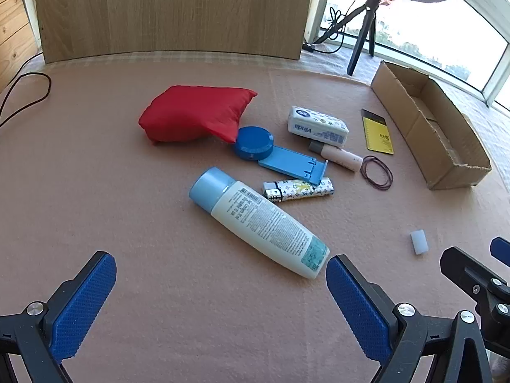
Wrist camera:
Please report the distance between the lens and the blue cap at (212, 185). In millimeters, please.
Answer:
258 millimeters
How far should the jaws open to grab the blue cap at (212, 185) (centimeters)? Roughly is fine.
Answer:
3 centimeters
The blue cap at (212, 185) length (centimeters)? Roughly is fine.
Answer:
4 centimeters
